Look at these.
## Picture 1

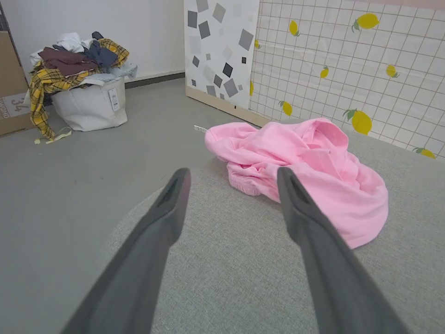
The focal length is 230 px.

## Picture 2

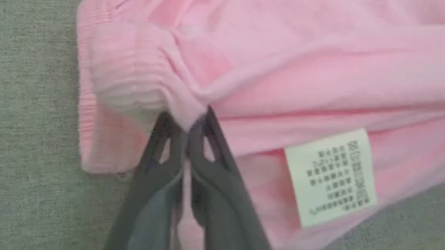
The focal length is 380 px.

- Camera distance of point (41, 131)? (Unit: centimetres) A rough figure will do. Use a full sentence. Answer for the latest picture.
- Looking through the camera, point (41, 131) is about 16cm away.
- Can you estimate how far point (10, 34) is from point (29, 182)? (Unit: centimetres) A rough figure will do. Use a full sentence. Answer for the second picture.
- The segment joining point (29, 182) and point (10, 34) has a length of 8cm.
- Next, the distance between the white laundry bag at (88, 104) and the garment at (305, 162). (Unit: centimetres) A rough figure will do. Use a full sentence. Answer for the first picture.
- The distance separating the white laundry bag at (88, 104) and the garment at (305, 162) is roughly 113cm.
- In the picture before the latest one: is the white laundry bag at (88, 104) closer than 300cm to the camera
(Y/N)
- Y
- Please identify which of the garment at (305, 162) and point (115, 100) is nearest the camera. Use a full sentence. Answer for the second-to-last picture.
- Of point (115, 100) and the garment at (305, 162), the one nearer the lens is the garment at (305, 162).
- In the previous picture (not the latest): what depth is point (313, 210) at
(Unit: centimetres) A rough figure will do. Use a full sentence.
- The z-distance from the camera to point (313, 210) is 8cm.
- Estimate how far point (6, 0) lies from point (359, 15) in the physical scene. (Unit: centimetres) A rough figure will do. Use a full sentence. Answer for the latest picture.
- Measured point to point, point (359, 15) and point (6, 0) are 22cm apart.
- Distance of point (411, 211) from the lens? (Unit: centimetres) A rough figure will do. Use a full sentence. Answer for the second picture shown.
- The estimated depth of point (411, 211) from the camera is 23cm.
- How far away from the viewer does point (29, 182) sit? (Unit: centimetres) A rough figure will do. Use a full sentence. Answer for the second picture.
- Point (29, 182) sits 16cm from the camera.
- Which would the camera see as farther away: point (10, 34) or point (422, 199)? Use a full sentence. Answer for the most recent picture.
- When point (10, 34) and point (422, 199) are compared by camera distance, the farther is point (422, 199).
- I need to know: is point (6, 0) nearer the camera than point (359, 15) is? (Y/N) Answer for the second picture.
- Y
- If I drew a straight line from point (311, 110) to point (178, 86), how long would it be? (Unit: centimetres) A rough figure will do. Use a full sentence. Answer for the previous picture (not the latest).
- The actual distance between point (311, 110) and point (178, 86) is close to 118cm.
